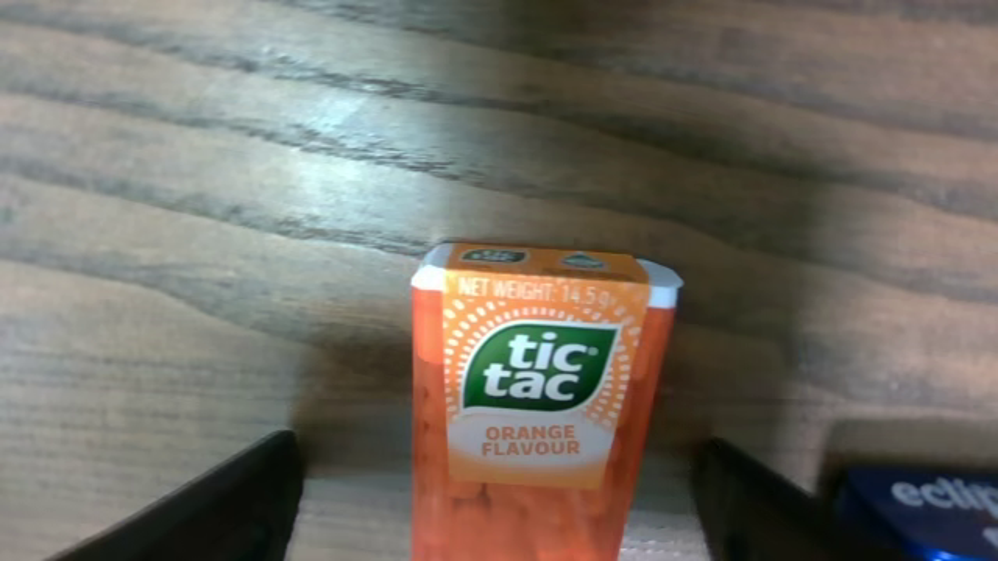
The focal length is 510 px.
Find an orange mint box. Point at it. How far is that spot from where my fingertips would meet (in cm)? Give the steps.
Where the fingertips would meet: at (489, 468), depth ≈ 9.6 cm
Orange mint box: at (541, 321), depth ≈ 6.9 cm
Ahead = object depth − fingertip depth = 6.9 − 9.6 = -2.7 cm
Right of the fingertips ≈ 0.7 cm
Down from the fingertips ≈ -3.0 cm
Straight-line distance = √(ahead² + right² + down²) = √((-2.7)² + 0.7² + (-3.0)²) = 4.1 cm
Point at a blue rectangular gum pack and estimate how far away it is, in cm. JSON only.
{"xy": [927, 511], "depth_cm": 8.3}
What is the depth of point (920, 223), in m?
0.08
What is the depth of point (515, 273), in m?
0.07
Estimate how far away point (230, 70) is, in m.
0.07
